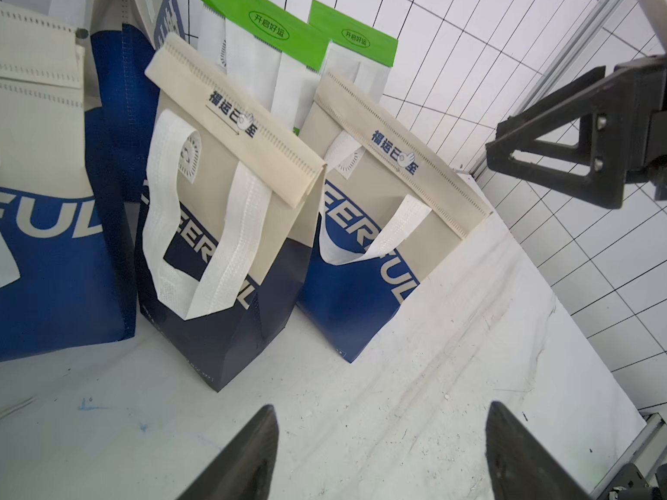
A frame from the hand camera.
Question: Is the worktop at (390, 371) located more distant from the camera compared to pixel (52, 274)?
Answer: Yep.

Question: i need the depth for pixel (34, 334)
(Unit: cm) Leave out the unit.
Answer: 25

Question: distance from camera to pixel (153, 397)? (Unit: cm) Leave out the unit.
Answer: 31

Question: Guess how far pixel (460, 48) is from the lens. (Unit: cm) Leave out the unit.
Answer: 59

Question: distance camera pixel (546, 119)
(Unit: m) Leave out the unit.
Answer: 0.17

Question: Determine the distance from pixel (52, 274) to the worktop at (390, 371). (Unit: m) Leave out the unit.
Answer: 0.35

